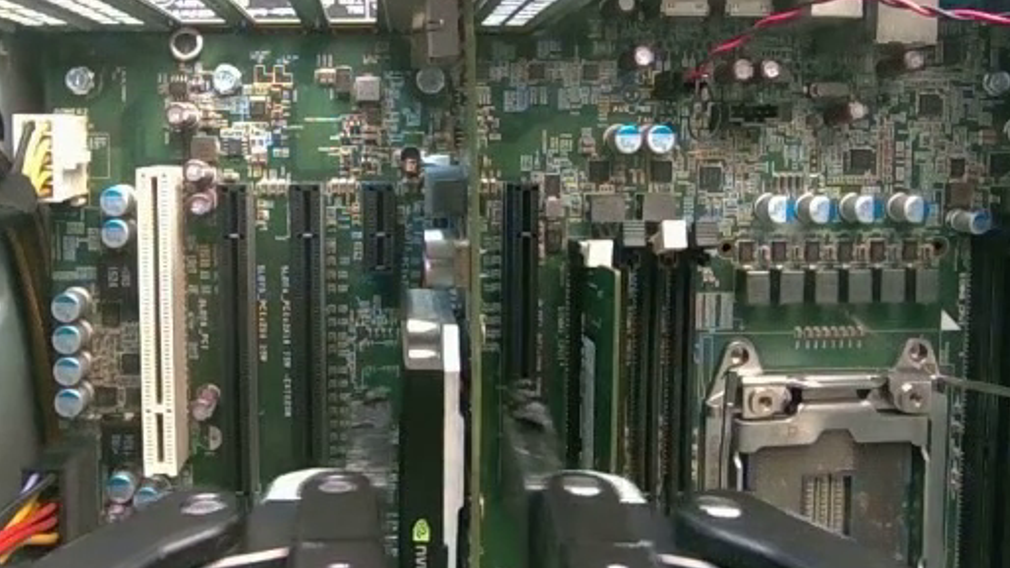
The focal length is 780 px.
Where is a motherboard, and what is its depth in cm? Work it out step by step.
Location: (712, 254)
Opposite edges: (56, 361), (968, 260)
Span in pixels = sqrt((968 - 56)^2 + (361 - 260)^2) = 918 px
Physical span ≈ 27.1 cm
Depth = focal length * physical span / span in pixels = 780 * 27.1 / 918 = 23.0 cm
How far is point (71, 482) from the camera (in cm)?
20.7
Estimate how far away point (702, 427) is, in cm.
23.1
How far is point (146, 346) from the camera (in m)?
0.215
